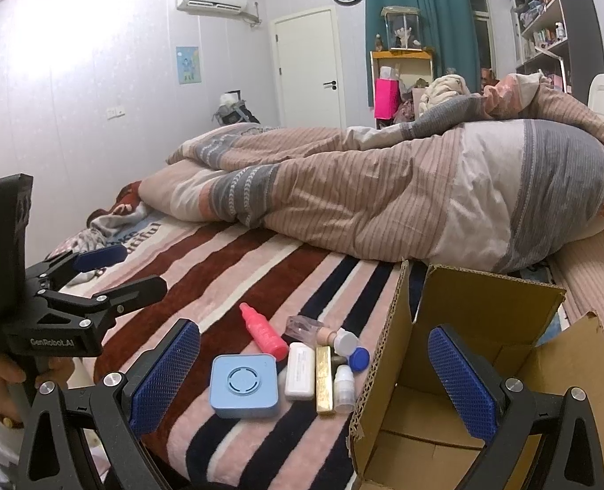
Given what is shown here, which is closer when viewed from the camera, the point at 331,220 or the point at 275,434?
the point at 275,434

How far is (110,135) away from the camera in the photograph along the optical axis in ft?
5.45

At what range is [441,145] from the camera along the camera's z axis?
0.43 m

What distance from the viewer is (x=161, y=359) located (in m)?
0.08

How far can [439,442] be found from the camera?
0.671 feet

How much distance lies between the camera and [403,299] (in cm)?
19.6

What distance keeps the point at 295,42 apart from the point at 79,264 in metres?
3.61

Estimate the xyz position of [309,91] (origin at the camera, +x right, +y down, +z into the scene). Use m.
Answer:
(0.078, -1.914, 3.021)

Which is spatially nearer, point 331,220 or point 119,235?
point 331,220

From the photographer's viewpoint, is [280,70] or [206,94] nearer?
[206,94]

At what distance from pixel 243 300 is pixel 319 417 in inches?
9.62

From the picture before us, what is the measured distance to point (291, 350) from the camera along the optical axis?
1.128 feet

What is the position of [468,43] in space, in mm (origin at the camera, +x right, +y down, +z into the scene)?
(1602, -1986, 1734)

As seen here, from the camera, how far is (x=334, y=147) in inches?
22.46

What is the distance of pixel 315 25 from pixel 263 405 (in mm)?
3610

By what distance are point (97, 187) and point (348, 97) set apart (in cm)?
276.6

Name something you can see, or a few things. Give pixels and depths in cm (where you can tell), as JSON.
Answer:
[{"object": "white case", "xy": [300, 370], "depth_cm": 31.3}, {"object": "pink spray bottle", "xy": [263, 334], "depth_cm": 35.3}, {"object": "clear bottle", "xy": [305, 327]}, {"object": "light blue square speaker", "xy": [244, 385], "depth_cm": 28.0}, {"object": "gold bar-shaped box", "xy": [324, 380], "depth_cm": 29.0}]

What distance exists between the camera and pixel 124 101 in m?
1.67
